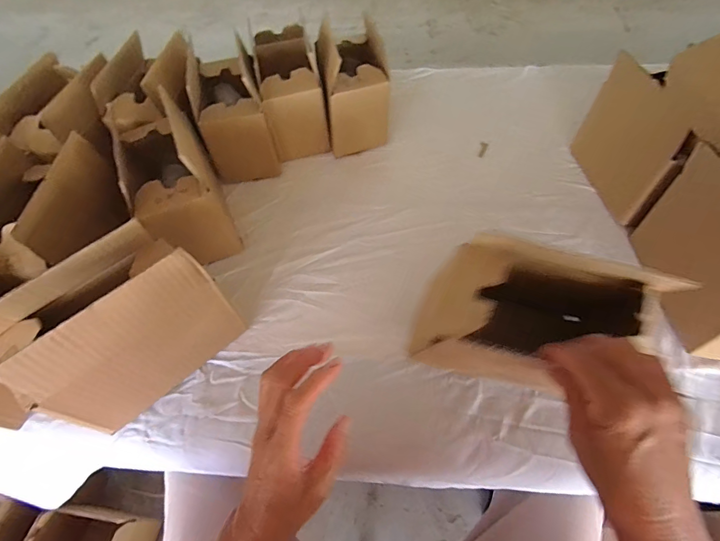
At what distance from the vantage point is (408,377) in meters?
0.41

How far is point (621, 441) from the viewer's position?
212 millimetres

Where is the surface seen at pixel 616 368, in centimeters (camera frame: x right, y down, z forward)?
(16.0, 6.1, 23.0)

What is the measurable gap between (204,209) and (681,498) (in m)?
0.50

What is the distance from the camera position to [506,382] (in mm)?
413

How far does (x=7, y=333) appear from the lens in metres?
0.34

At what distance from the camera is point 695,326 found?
0.41m

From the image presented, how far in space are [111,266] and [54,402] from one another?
0.433ft

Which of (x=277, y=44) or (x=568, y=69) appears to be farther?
(x=568, y=69)

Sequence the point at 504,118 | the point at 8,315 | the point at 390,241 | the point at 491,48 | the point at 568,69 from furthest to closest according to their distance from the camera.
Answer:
1. the point at 491,48
2. the point at 568,69
3. the point at 504,118
4. the point at 390,241
5. the point at 8,315

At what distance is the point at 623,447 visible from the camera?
0.694ft

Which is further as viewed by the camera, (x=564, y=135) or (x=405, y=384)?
(x=564, y=135)

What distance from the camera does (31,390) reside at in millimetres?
294

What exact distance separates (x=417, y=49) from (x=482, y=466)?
267.0 cm

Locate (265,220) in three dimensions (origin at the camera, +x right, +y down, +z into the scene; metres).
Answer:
(-0.143, -0.076, 0.556)

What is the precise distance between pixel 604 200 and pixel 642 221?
7.3 cm

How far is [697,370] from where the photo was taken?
0.42 metres

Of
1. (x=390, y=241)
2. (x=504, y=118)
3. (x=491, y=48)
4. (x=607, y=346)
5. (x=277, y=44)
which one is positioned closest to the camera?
(x=607, y=346)

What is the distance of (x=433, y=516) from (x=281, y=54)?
103.0 centimetres

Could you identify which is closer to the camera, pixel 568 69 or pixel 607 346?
pixel 607 346

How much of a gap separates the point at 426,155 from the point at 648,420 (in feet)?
1.68

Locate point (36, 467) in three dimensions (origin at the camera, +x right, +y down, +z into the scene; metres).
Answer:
(-0.644, 0.391, 0.724)

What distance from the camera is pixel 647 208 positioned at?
0.49 m
